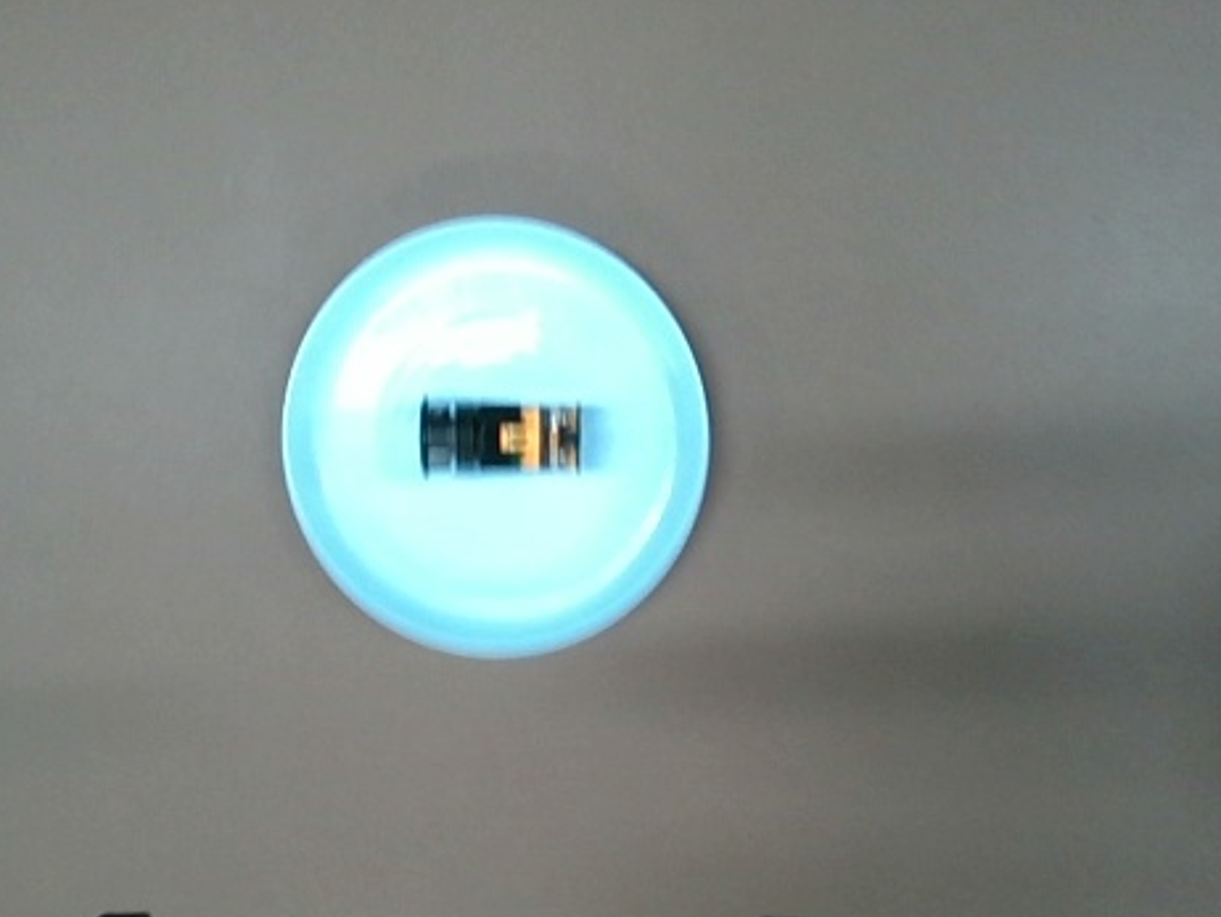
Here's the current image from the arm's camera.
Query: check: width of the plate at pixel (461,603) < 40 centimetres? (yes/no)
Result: Yes
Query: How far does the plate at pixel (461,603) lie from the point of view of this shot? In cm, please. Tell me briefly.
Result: Maybe 46.5 centimetres.
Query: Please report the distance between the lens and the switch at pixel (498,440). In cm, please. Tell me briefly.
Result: The depth is 42.1 centimetres.
